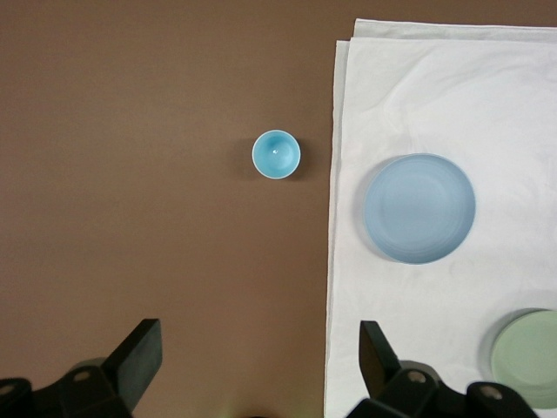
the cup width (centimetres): 8.2
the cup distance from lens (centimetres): 58.9
